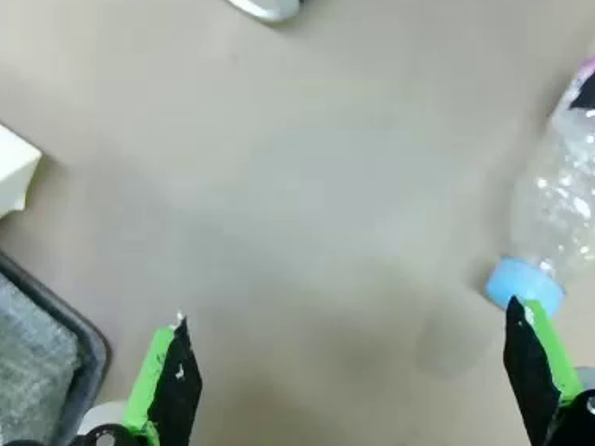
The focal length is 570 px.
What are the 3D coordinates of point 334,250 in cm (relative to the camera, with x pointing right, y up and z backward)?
(1.6, -1.2, -25.5)

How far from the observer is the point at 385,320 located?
0.836ft

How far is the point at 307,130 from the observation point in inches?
10.08

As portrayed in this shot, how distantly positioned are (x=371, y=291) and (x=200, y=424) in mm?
98

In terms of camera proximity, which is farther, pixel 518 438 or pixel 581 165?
pixel 518 438

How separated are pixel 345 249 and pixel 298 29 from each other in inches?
4.08

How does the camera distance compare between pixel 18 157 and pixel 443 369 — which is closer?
pixel 18 157

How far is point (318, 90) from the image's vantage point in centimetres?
25.7

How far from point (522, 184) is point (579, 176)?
0.087ft

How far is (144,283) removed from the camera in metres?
0.25

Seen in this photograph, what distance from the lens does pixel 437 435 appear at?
25.4 centimetres

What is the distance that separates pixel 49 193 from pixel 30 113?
4.0cm

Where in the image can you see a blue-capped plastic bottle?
[592,165]

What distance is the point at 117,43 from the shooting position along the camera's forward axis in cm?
25.2

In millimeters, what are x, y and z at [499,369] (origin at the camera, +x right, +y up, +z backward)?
(95, -70, -257)

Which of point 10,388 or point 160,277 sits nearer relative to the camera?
point 10,388

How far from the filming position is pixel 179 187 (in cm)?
25.1

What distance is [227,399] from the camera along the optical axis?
0.25 meters
